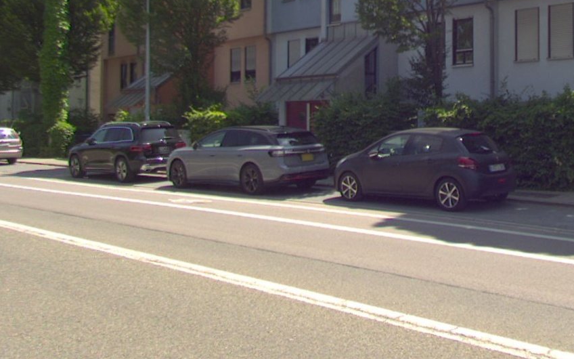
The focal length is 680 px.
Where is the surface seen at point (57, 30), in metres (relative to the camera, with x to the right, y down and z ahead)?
(-10.24, -6.65, 32.29)

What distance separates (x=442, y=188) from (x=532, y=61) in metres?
8.41

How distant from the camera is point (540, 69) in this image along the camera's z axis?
720 inches

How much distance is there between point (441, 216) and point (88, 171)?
13110mm

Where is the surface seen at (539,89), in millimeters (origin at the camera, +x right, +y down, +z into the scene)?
(7200, -2470, 18346)

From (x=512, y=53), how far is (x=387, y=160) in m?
8.22

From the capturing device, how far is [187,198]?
16001mm

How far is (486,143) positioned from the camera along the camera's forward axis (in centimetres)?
1234

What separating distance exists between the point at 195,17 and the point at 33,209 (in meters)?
14.2

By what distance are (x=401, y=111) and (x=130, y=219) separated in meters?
8.94

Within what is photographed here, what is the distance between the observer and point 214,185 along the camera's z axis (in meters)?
16.8

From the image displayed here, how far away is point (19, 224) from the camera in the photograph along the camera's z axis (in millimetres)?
10782

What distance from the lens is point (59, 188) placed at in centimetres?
1949

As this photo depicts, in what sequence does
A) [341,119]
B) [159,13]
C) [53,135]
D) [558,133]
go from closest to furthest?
[558,133] < [341,119] < [159,13] < [53,135]

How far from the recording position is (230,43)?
30.7 m

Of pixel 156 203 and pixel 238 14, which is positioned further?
pixel 238 14

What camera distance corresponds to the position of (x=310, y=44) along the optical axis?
2657cm

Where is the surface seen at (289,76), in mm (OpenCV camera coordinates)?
(100, -3414, 23103)

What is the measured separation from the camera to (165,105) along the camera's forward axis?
30.6 meters

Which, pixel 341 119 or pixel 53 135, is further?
pixel 53 135

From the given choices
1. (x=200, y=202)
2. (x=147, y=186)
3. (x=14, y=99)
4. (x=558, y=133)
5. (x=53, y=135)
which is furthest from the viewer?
(x=14, y=99)

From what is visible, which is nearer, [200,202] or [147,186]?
[200,202]

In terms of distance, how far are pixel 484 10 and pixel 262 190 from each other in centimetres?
921
